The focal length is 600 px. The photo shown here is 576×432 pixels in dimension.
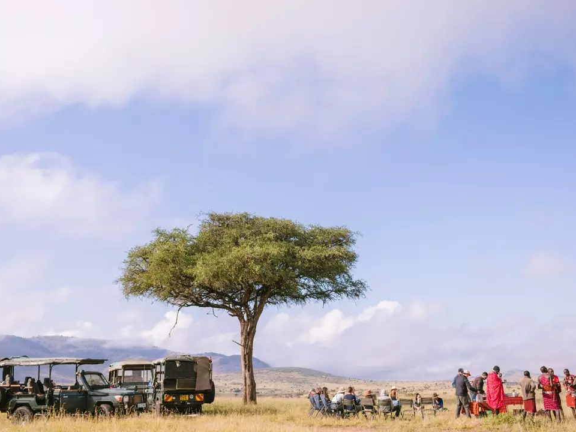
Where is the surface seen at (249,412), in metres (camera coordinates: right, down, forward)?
(-1.93, 9.97, 30.68)

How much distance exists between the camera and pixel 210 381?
30.5 m

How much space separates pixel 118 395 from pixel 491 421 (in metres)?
14.9

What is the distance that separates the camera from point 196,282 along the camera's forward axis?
37131 mm

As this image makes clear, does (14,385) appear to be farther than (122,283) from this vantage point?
No

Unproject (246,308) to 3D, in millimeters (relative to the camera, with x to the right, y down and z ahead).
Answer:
(-2732, 6102, 39773)

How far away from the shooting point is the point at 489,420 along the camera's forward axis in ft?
71.7

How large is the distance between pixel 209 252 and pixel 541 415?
22413mm

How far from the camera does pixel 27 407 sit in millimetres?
24205

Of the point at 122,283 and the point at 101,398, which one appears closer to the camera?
the point at 101,398

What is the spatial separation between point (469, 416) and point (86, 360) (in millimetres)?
15526

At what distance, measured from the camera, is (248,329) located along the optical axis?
39.9 metres

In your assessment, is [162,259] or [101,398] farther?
[162,259]

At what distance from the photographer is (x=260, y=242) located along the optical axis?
3659 centimetres

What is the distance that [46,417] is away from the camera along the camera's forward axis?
22.3 meters

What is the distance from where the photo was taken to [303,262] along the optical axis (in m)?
37.7

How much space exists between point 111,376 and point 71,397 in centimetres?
657

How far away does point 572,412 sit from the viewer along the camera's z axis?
2304 cm

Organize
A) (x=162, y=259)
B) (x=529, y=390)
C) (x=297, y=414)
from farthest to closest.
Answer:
(x=162, y=259), (x=297, y=414), (x=529, y=390)

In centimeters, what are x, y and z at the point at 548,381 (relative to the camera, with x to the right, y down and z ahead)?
(932, 593, 2143)

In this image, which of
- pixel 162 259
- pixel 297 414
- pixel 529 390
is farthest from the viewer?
pixel 162 259

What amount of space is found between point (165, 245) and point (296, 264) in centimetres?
804

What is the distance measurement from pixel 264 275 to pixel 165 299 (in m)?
8.18
